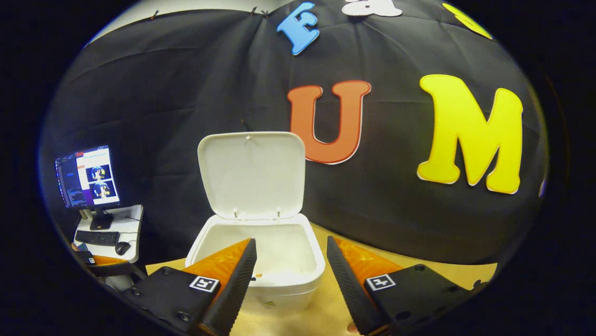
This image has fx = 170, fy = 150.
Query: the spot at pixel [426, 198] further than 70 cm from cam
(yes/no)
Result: no
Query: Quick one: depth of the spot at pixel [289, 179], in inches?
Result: 12.9 in
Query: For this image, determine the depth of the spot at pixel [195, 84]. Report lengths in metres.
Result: 0.615 m
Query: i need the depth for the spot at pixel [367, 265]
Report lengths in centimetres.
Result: 8.8 cm
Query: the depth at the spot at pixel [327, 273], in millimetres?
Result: 439 mm
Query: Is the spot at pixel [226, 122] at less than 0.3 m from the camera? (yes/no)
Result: no
